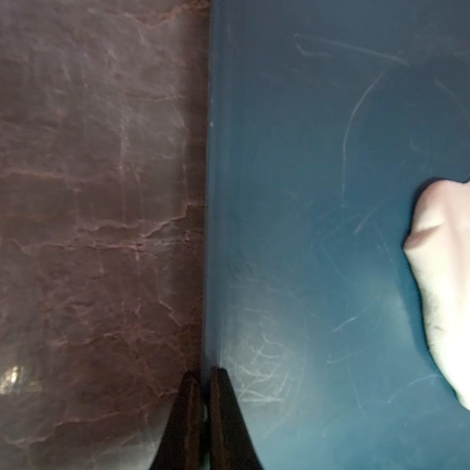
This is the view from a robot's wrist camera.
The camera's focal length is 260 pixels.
> Would you say the soft white irregular dough at (x=454, y=206) is left or right of the gripper?
Right
> Guess how far the soft white irregular dough at (x=454, y=206) is from the lens. [millimeters]
About 109 millimetres
> in the cam frame, jaws up or down toward the soft white irregular dough at (x=454, y=206)
Up
